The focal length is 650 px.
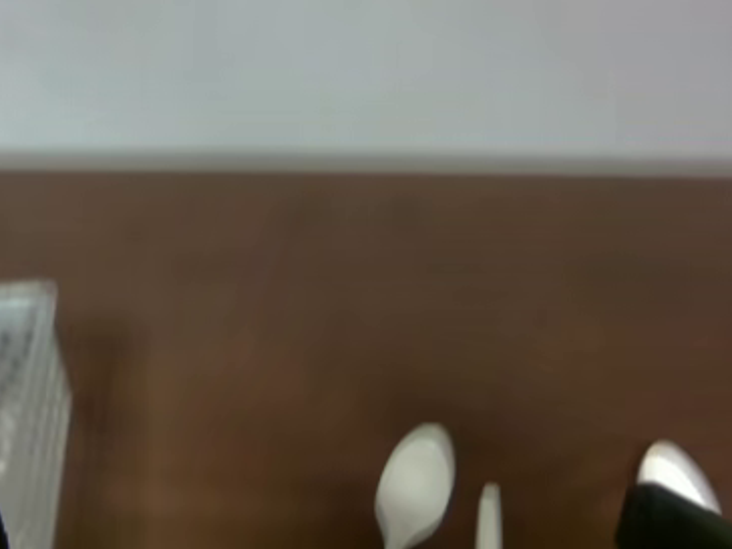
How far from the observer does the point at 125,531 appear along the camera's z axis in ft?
1.070

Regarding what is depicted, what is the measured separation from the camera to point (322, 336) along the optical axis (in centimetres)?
44.2

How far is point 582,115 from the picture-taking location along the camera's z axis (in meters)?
0.592

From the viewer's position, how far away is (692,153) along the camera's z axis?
0.627 meters

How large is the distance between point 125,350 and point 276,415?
0.371 ft

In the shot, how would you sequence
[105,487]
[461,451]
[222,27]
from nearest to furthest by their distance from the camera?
[105,487] < [461,451] < [222,27]

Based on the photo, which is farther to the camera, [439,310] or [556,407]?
[439,310]

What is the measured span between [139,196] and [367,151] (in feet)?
0.673

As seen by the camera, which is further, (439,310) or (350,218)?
(350,218)

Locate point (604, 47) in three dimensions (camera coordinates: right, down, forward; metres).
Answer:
(0.189, -0.182, 0.551)

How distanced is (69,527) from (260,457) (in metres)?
0.109

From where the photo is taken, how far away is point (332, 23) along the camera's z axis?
1.698 feet

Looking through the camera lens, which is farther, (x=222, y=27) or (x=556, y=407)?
(x=222, y=27)

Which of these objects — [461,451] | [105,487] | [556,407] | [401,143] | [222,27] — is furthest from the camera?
[401,143]

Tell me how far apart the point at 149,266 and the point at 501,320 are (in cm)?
26.0

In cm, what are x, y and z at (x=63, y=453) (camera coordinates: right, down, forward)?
(-17.4, 10.3, 35.5)

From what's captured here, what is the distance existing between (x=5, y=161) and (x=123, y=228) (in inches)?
6.25

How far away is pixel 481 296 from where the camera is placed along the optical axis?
0.485 m

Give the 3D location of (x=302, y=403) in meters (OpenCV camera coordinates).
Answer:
(-0.040, 0.080, 0.400)

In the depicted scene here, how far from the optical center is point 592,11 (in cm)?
53.0

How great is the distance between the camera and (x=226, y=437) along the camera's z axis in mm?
376

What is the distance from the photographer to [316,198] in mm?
560
